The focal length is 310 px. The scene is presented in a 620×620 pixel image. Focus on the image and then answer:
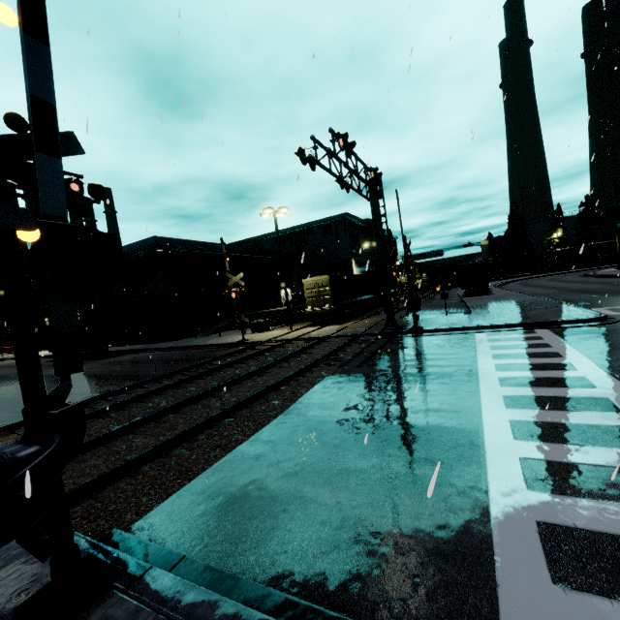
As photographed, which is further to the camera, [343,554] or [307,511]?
[307,511]

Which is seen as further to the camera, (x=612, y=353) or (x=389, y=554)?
(x=612, y=353)

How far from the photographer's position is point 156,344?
1193 inches

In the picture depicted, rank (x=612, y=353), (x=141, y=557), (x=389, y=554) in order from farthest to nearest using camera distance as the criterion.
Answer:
(x=612, y=353) > (x=141, y=557) > (x=389, y=554)

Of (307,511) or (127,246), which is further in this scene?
(127,246)

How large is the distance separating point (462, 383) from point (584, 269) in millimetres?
73681

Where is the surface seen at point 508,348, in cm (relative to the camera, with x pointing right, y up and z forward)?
(731, -141, 1145)

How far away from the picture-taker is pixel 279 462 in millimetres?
5711

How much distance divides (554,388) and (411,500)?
5.33m

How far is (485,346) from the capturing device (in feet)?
40.1

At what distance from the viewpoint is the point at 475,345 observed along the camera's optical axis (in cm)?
1262

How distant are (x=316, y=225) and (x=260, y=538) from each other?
55077 millimetres

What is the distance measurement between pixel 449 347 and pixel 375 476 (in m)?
9.39

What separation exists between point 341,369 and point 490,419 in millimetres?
6072

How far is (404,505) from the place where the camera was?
4.17 metres

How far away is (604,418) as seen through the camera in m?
5.63

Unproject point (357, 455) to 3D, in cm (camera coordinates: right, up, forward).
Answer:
(86, -262, 556)

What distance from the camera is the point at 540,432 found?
216 inches

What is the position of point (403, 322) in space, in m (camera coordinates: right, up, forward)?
(6.30, -0.82, 20.91)

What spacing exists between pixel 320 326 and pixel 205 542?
21376 millimetres

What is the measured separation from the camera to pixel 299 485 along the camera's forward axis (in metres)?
4.92

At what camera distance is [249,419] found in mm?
7762

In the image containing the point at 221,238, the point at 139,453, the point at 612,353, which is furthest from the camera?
the point at 221,238
